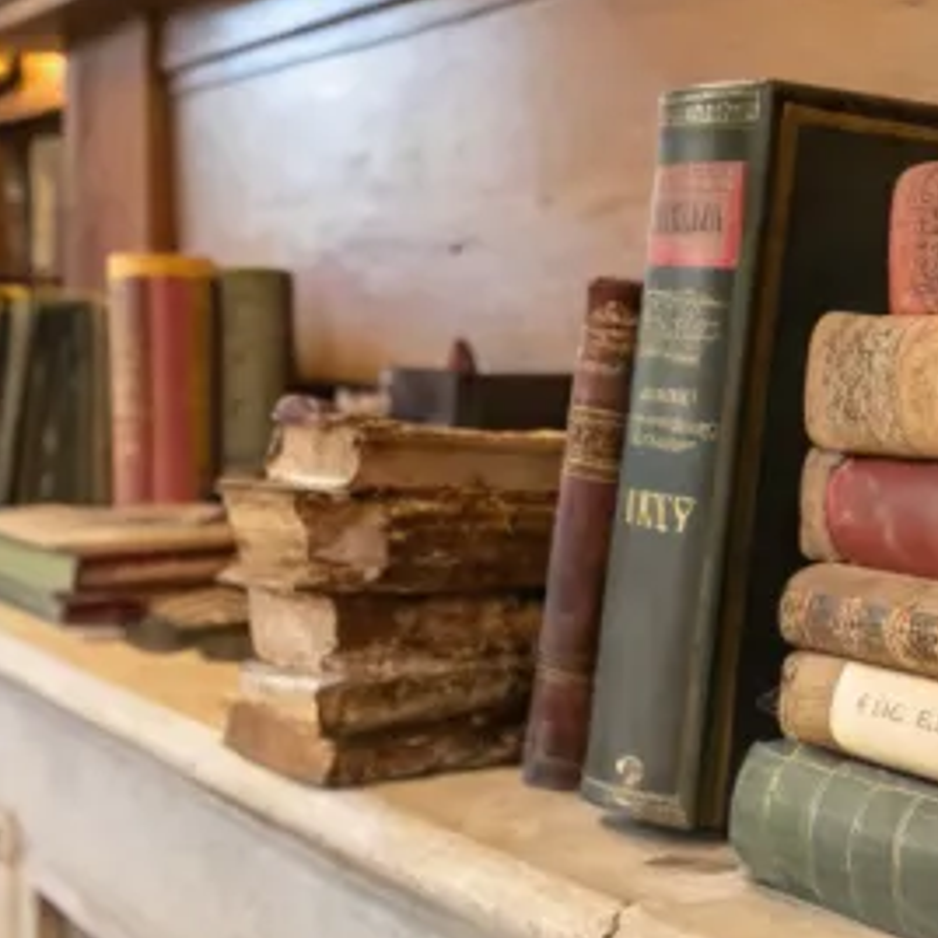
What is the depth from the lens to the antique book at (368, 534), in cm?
90.1
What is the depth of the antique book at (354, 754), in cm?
89.8
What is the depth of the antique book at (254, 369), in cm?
149.2
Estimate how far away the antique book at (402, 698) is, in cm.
89.6
